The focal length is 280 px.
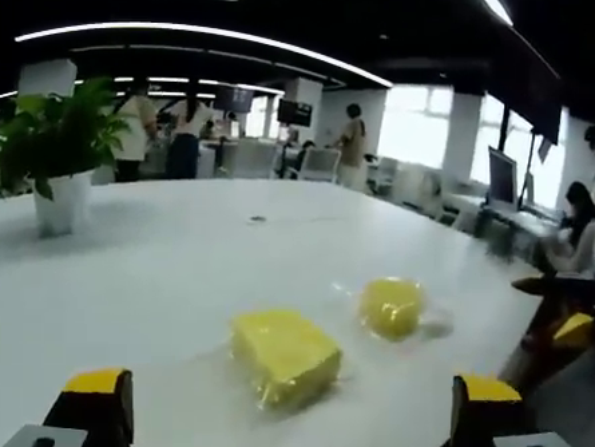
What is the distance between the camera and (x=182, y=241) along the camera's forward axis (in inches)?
19.97

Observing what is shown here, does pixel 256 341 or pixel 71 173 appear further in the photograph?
pixel 71 173

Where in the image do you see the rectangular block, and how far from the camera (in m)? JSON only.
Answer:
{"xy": [285, 353], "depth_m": 0.217}

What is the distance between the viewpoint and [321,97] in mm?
6523

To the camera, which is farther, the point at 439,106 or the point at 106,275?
the point at 439,106

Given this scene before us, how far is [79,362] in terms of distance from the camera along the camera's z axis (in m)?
0.190

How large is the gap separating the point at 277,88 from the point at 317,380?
23.197 feet

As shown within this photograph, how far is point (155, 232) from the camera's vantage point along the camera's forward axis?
52.9 centimetres

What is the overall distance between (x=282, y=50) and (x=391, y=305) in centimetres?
553.9

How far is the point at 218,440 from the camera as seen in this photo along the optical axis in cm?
16.0

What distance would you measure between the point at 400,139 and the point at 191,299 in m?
5.665

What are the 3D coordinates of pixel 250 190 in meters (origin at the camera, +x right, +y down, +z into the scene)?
(-0.171, -0.121, 1.031)

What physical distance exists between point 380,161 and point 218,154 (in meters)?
2.816

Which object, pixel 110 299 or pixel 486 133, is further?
pixel 486 133

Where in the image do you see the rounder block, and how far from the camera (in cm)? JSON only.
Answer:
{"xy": [391, 305], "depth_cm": 31.8}

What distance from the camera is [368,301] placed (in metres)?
0.334

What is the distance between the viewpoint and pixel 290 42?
3844mm

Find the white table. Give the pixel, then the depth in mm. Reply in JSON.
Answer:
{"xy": [119, 283], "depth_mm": 336}

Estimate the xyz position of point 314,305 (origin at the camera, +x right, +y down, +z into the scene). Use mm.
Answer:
(23, 109, 367)

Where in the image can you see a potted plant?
(51, 157)

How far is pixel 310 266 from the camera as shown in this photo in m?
0.483
